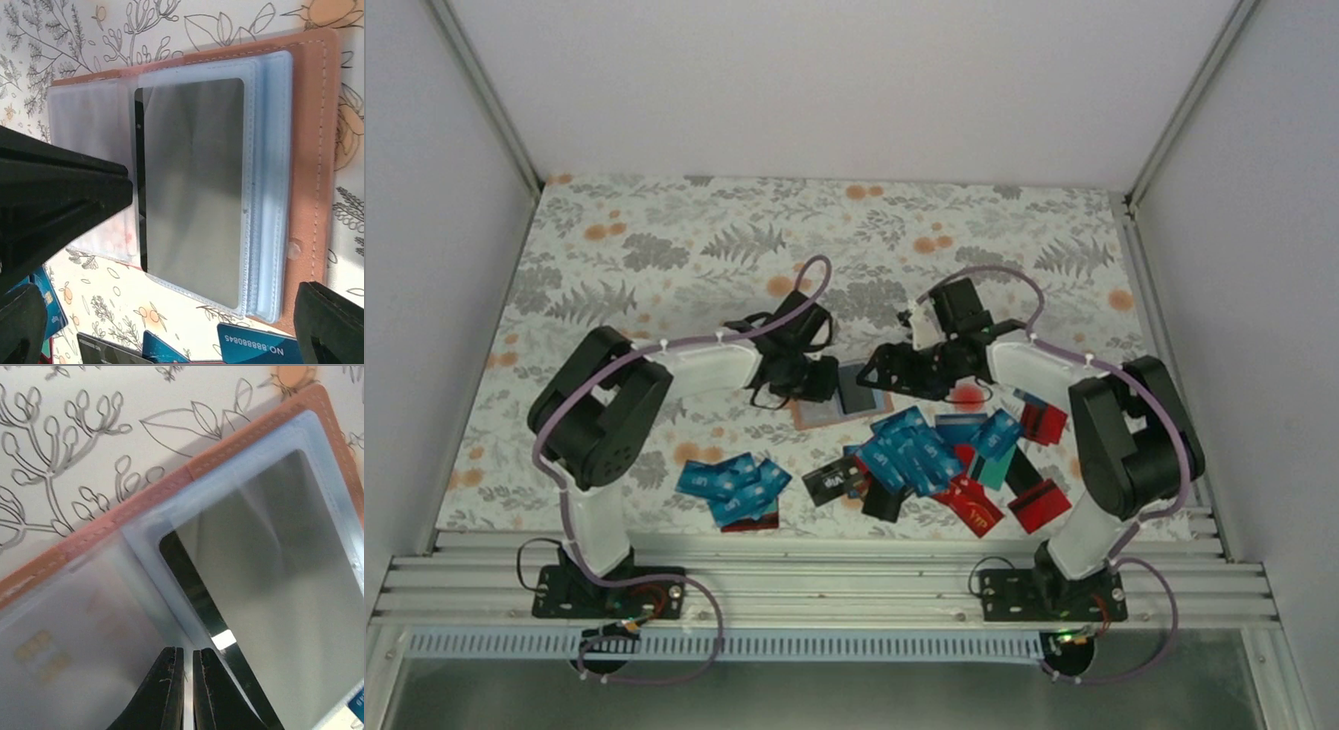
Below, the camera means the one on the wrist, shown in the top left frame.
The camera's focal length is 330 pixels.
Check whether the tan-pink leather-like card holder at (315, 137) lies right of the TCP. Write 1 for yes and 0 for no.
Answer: 1
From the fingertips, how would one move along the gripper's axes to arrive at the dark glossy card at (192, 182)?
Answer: right by 0.7 cm, up by 1.7 cm, forward by 4.6 cm
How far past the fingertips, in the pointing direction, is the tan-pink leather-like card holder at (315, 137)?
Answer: 3.1 cm
